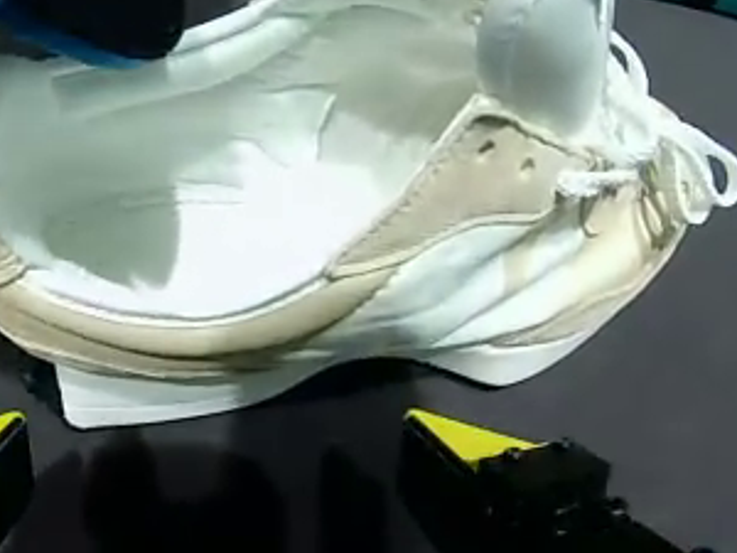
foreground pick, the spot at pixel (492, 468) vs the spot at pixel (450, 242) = spot at pixel (492, 468)
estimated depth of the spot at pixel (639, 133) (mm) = 133
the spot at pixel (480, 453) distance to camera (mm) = 96
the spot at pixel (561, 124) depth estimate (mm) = 107
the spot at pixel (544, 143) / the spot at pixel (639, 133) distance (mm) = 52
